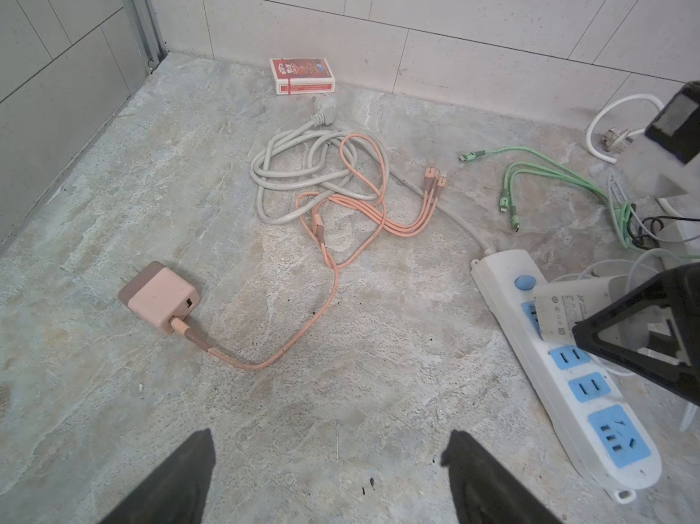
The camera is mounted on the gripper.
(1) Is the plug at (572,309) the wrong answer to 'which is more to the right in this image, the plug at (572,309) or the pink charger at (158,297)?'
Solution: no
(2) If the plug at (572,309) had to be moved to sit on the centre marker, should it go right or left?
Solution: left
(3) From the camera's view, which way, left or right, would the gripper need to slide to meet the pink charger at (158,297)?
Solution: left
